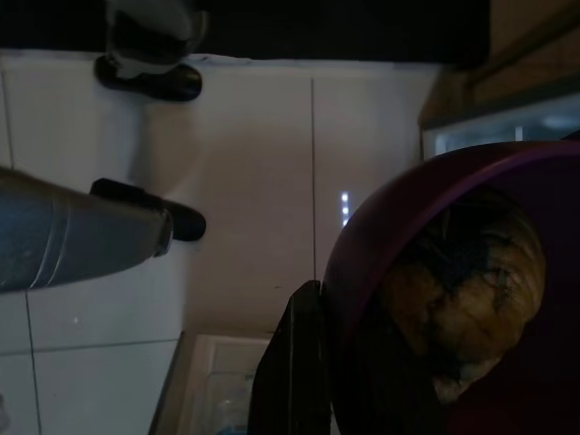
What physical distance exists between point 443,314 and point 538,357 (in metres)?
0.050

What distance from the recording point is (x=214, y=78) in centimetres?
77.6

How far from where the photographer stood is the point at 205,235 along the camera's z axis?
2.597ft

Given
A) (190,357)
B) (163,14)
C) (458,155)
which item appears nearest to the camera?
(458,155)

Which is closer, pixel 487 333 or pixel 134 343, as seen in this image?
pixel 487 333

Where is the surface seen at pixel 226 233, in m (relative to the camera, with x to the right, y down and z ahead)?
(-0.122, 0.031, 0.794)

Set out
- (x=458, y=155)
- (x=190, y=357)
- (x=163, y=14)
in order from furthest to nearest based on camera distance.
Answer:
(x=190, y=357)
(x=163, y=14)
(x=458, y=155)

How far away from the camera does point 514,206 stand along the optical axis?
0.360 feet

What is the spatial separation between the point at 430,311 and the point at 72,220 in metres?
0.298

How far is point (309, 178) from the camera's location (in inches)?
31.72

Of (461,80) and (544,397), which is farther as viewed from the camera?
(461,80)

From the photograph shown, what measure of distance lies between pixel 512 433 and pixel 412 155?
0.744 meters

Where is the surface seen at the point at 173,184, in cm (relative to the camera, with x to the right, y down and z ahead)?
(-21.9, -6.4, 77.8)

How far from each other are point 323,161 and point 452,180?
74.0 centimetres

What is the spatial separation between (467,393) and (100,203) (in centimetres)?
33.8

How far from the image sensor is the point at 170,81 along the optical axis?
0.726 metres

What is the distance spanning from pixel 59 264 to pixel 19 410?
2.271 ft

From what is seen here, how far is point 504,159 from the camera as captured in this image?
7.4 centimetres

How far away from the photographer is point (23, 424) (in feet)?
2.651

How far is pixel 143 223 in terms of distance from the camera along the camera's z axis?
1.468ft

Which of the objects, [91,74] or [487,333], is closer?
[487,333]

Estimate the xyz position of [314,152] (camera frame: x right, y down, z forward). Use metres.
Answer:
(0.049, -0.128, 0.805)

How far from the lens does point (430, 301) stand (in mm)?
103
